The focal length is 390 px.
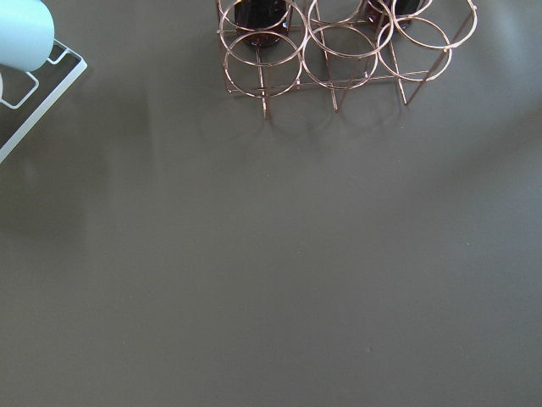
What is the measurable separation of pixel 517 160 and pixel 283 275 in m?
0.324

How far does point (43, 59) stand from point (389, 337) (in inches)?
18.74

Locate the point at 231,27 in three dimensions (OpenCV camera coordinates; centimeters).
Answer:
(-5.3, -23.5, 52.0)

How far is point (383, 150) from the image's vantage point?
487mm

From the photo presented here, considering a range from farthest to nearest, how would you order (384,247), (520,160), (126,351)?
1. (520,160)
2. (384,247)
3. (126,351)

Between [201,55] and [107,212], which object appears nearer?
[107,212]

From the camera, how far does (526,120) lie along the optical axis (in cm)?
50.1

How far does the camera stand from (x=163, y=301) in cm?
43.7

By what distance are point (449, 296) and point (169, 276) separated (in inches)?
12.47

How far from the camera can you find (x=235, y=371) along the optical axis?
16.60 inches

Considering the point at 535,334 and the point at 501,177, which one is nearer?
the point at 535,334

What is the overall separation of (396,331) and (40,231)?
1.376 feet

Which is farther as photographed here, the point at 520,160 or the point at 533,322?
the point at 520,160

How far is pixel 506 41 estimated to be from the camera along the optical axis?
20.83 inches

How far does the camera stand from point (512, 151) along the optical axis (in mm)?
491

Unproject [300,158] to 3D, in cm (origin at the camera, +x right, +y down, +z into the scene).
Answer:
(3.5, -5.8, 48.2)

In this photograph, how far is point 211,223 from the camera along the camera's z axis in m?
0.459

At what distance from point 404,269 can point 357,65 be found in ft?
0.866

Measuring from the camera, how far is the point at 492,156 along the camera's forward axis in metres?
0.489

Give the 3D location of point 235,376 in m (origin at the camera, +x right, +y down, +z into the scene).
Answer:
(-0.039, 0.182, 0.420)

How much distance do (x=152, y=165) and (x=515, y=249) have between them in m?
0.442

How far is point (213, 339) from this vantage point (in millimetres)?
429

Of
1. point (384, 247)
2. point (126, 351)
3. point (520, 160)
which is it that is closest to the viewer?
point (126, 351)
